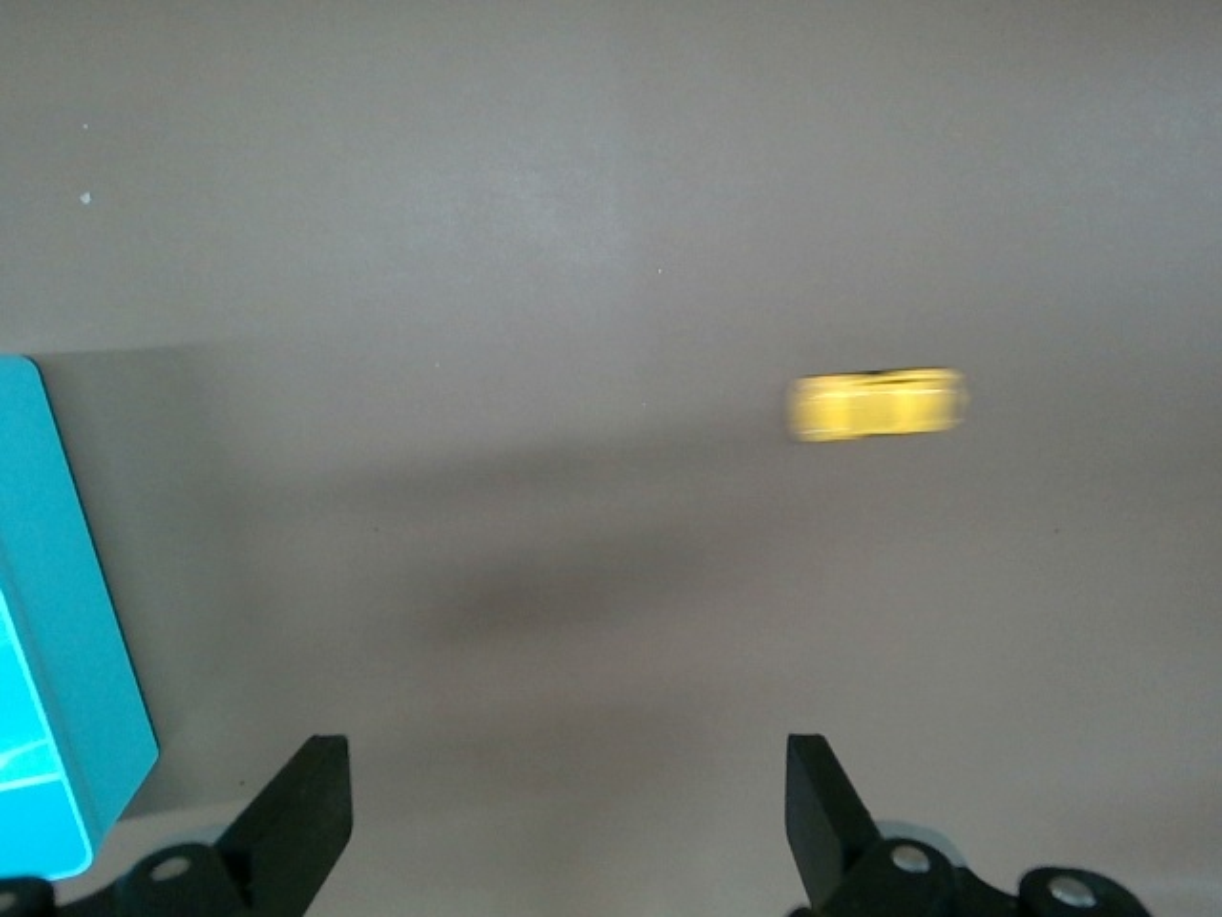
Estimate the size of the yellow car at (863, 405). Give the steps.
Physical span ≈ 12.8 cm
Edge pixels: (790, 411), (965, 397)
Span in the image = sqrt((965 - 790)^2 + (411 - 397)^2) = 176 px
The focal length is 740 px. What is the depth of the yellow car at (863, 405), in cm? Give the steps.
Distance = focal length * physical span / span in the image = 740 * 12.8 / 176 = 53.8 cm
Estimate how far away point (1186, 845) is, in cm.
64.0
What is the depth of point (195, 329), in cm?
47.2
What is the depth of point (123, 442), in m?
0.484
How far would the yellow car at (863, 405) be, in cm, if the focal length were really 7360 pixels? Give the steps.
Distance = focal length * physical span / span in the image = 7360 * 12.8 / 176 = 535.3 cm
